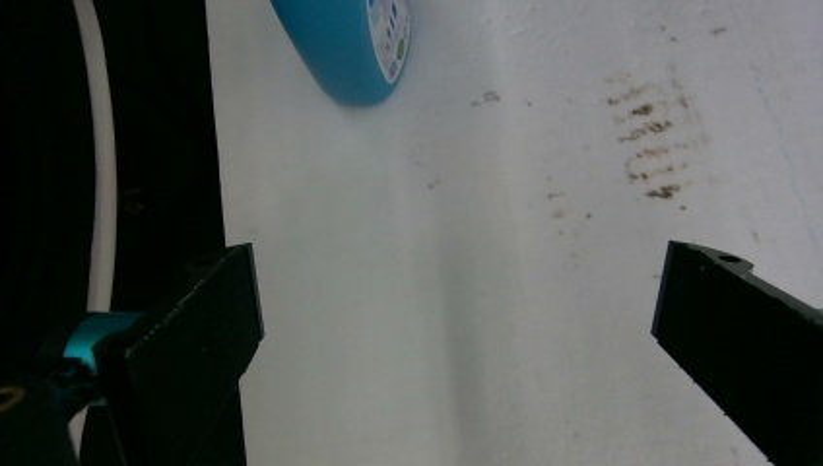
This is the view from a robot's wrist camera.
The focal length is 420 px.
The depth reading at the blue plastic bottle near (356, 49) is 194 mm.
